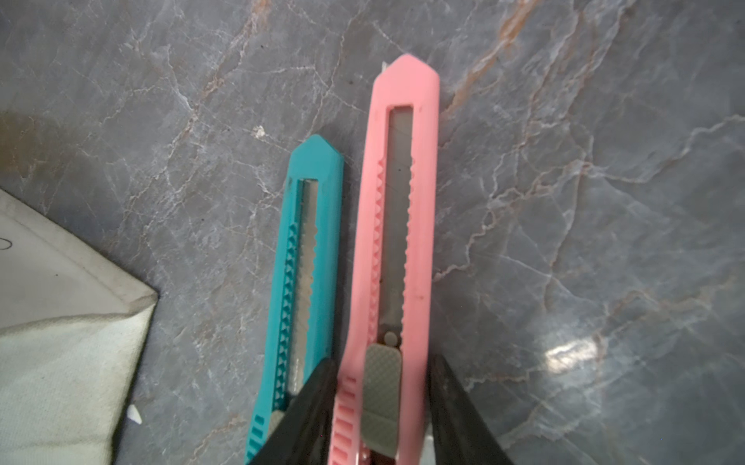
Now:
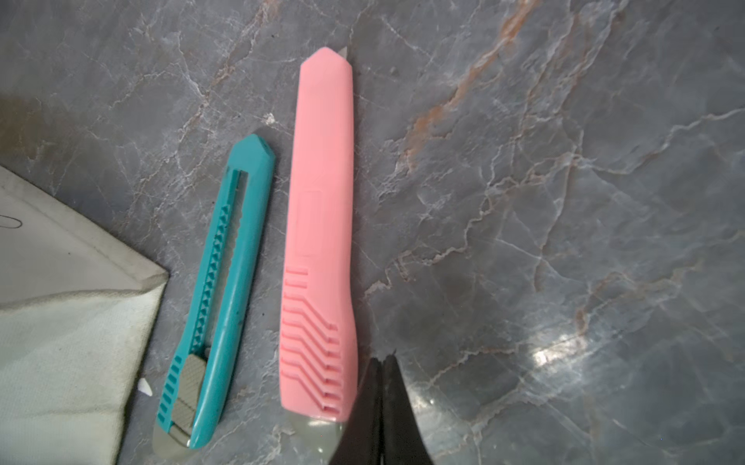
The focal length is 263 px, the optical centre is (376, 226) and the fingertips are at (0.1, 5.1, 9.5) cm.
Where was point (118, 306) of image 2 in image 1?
[104, 330]
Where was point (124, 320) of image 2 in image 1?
[111, 345]
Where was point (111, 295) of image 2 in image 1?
[95, 320]
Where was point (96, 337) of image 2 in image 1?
[81, 364]
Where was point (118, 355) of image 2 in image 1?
[105, 381]
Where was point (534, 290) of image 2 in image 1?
[545, 311]
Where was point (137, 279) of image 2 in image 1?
[125, 301]
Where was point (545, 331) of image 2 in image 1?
[558, 357]
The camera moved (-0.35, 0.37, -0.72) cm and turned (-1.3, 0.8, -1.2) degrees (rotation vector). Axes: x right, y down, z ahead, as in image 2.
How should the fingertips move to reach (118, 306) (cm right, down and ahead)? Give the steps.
Match in image 1: (104, 330)
Lens distortion: small
With the camera's turn undone = (104, 330) rotated by (1.3, -0.8, 1.2) degrees = (97, 319)
Disparity in x = 97 - 118 = -21 px
Pixels from centre = 97 - 376 = -279 px
Depth = (focal length * move right - pixels from centre * move ahead) / disparity = (263 * (-0.35) - (-279) * (-0.72)) / (-21) = (-92.05 - 200.88) / (-21) = -292.93 / (-21) = 13.9 cm
Right of the camera ~ -13.8 cm
Down from the camera ~ 4.0 cm
Offset = (right, down, depth) - fingertips = (-13.8, 4.0, 13.9) - (0.1, 5.1, 9.5) = (-13.9, -1.1, 4.4) cm
Is that point where the fingertips would close? no
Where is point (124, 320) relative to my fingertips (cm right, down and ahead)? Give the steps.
Match in image 1: (111, 345)
Lens distortion: small
With the camera's turn undone = (111, 345) rotated by (1.3, -0.8, 1.2) degrees = (104, 334)
Disparity in x = 104 - 124 = -20 px
Pixels from centre = 104 - 376 = -272 px
Depth = (focal length * move right - pixels from centre * move ahead) / disparity = (263 * (-0.35) - (-272) * (-0.72)) / (-20) = (-92.05 - 195.84) / (-20) = -287.89 / (-20) = 14.4 cm
Right of the camera ~ -13.9 cm
Down from the camera ~ 4.8 cm
Offset = (right, down, depth) - fingertips = (-13.9, 4.8, 14.4) - (0.1, 5.1, 9.5) = (-14.0, -0.3, 4.9) cm
Is that point where the fingertips would close? no
